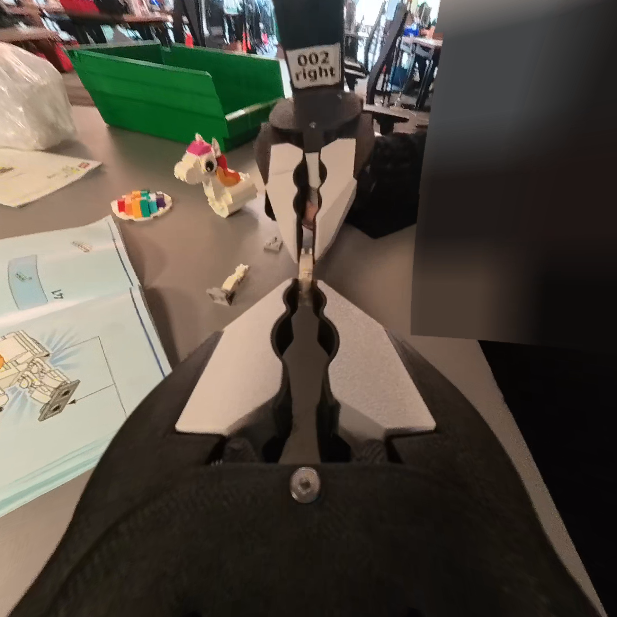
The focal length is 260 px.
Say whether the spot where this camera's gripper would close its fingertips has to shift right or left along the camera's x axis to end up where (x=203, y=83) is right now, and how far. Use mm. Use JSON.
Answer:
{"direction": "left", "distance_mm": 146}

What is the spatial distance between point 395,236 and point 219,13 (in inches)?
244.99

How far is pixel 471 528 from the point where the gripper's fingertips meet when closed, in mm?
123

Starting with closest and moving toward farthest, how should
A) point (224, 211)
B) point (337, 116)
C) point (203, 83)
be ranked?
point (337, 116) → point (224, 211) → point (203, 83)

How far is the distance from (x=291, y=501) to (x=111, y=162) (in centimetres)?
51.2

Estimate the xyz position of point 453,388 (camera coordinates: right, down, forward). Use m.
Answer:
(0.042, 0.023, 0.075)

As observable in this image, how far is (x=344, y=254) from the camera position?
27.9 centimetres

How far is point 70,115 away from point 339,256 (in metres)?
0.491

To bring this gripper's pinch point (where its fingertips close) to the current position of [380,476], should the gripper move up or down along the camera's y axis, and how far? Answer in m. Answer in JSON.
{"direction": "down", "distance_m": 0.048}

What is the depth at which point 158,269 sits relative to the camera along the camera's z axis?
0.799ft

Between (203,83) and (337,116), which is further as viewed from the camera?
(203,83)

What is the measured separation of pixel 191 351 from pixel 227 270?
0.091 metres

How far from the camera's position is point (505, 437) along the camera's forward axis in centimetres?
16.5

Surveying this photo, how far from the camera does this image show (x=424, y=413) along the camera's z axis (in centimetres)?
6.8

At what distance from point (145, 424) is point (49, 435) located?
0.427 ft

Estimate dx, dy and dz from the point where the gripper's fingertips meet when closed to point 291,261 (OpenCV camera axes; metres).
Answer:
(-0.017, -0.033, 0.112)

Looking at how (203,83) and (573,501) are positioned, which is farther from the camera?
(203,83)

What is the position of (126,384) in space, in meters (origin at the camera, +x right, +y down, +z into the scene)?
(-0.112, 0.047, 0.160)

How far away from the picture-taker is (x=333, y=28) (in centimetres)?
17.3

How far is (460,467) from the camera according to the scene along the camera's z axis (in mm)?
57

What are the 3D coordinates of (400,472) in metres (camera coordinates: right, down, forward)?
(0.019, 0.033, 0.052)

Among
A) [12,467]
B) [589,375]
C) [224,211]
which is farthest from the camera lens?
[224,211]

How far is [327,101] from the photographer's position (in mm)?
208

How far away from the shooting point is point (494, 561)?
4.1 cm

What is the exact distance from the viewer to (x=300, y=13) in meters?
0.165

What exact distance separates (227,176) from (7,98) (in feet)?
1.061

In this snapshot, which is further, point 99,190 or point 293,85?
point 99,190
